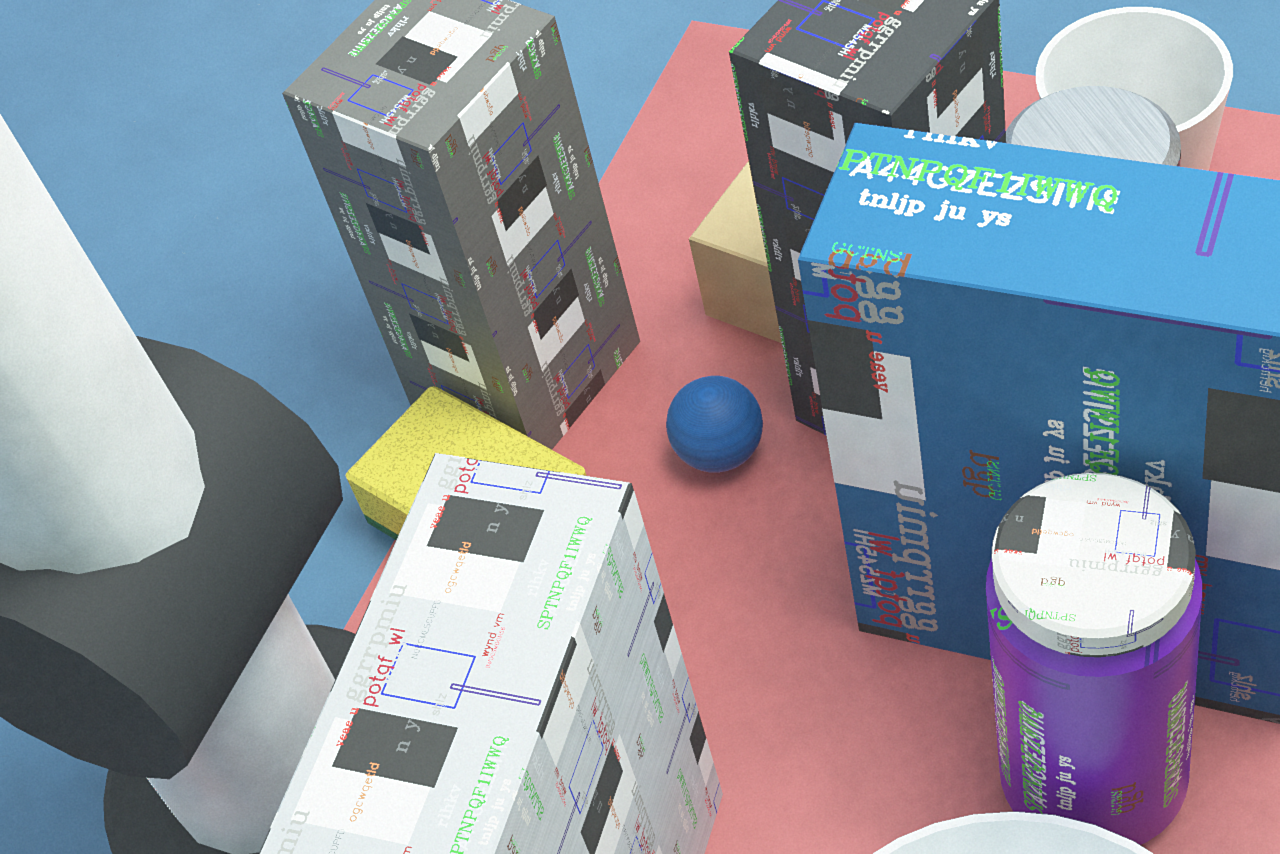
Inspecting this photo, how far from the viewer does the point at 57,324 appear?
56.7cm

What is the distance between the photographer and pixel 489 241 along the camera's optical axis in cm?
79.7

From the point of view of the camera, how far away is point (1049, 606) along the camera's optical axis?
638 mm

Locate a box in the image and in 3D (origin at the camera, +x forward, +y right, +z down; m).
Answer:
(470, 205), at (0.778, -0.063, -0.082)

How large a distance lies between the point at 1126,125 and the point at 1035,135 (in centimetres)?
3.4

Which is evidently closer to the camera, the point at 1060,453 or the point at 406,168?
the point at 1060,453

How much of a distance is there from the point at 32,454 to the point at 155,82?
0.549m

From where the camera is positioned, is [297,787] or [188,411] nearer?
[297,787]

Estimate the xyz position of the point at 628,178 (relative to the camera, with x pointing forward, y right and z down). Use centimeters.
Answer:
(98.8, -0.5, -11.7)

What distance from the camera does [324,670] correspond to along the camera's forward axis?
0.752m

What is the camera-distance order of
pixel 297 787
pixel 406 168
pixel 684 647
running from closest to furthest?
pixel 297 787
pixel 406 168
pixel 684 647

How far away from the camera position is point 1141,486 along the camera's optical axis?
25.92 inches

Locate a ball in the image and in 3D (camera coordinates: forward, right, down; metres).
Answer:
(714, 424), at (0.844, 0.030, -0.001)

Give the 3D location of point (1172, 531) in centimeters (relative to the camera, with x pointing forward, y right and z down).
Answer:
(64.6, 16.4, 3.2)

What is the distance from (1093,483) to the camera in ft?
2.173

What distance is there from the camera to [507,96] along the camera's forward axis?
2.533ft

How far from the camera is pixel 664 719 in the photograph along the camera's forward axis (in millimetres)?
695

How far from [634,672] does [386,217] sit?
0.767 feet

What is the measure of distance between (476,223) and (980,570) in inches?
8.87
